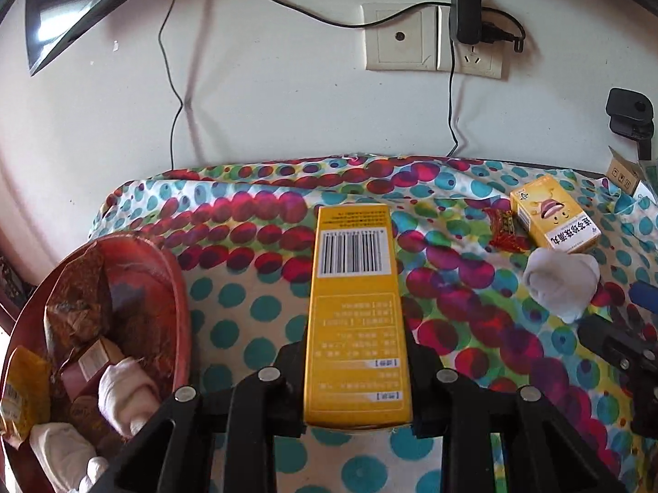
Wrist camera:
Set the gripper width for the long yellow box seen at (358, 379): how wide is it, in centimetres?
2.7 cm
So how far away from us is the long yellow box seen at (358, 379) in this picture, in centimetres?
6.8 cm
